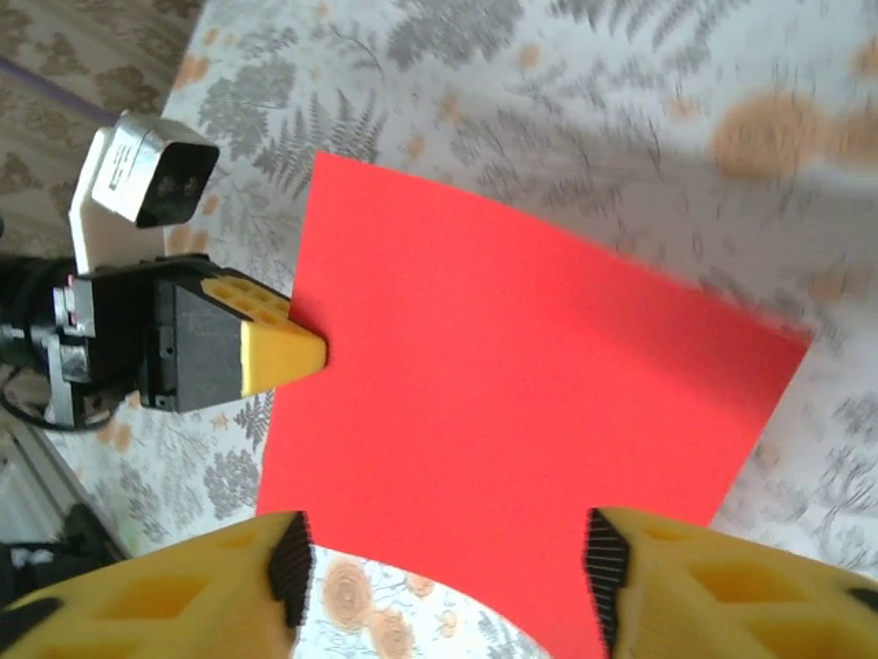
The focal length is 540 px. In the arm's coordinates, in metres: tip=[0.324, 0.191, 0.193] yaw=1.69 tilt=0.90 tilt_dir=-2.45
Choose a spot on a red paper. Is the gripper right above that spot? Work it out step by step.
Red paper: at (519, 380)
Going straight down, the gripper lands at: (653, 501)
Offset right in the picture ≈ -0.042 m
Offset up in the picture ≈ 0.049 m
Picture right, in the arm's axes = (cos(yaw), sin(yaw)) = (cos(1.69), sin(1.69)) = (-0.119, 0.993)
Picture up, in the arm's axes = (-sin(yaw), cos(yaw)) = (-0.993, -0.119)
Move = offset right × picture right + offset up × picture up = -0.042 × (-0.119, 0.993) + 0.049 × (-0.993, -0.119) = (-0.044, -0.048) m
New position = tip + move = (0.324, 0.191) + (-0.044, -0.048) = (0.280, 0.143) m
Length of the move = √((-0.044)² + (-0.048)²) = 0.065 m
Lined up (within 0.02 m)? 0.065 ≥ 0.02, so no
